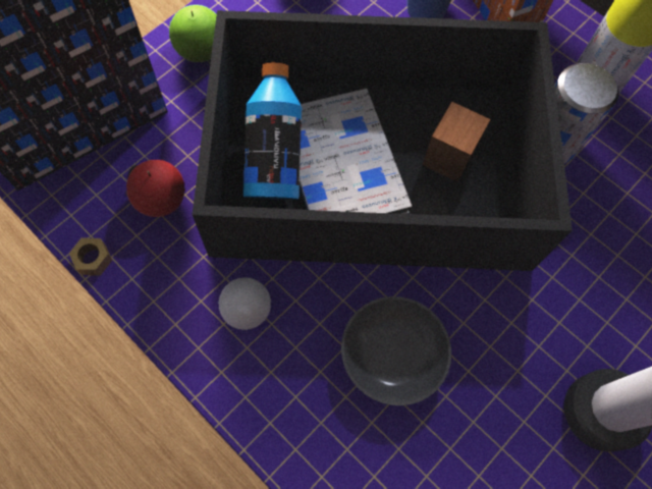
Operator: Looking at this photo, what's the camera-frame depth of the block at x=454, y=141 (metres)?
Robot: Depth: 0.739 metres.
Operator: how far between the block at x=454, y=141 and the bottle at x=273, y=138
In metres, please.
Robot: About 0.208 metres apart.
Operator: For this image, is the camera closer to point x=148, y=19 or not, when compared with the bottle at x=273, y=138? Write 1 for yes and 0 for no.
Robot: 0
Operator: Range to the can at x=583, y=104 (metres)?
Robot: It's 0.700 metres away.
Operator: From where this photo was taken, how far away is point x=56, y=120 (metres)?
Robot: The depth is 0.716 metres.
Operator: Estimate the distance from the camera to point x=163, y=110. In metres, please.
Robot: 0.814 metres, roughly.
